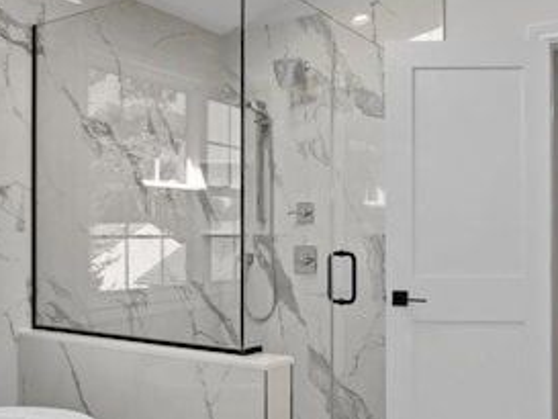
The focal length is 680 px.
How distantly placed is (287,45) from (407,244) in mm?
974

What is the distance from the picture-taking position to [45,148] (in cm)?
290

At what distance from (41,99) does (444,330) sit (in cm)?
197

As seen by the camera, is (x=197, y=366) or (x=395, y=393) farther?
(x=395, y=393)

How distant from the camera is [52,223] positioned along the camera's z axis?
9.46 feet

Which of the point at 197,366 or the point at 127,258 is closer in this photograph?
the point at 197,366

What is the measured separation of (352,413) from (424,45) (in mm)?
1727

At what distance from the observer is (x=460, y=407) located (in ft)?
9.34

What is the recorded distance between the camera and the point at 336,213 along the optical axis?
10.2 ft

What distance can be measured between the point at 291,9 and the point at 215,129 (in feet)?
2.14

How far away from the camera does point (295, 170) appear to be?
9.40 feet

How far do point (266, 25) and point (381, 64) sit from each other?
0.88 meters

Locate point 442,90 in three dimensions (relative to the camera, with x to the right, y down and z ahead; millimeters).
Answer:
(707, -506, 2905)

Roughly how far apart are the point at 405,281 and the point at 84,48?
5.41 ft

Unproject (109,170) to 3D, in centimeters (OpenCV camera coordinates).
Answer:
(-67, -15, 273)

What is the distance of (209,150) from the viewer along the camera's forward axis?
2490mm

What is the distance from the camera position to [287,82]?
2837mm

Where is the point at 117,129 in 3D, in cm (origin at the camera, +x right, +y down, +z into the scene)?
(-63, -31, 272)

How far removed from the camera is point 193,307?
8.05ft

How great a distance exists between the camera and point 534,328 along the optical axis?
2.80 metres
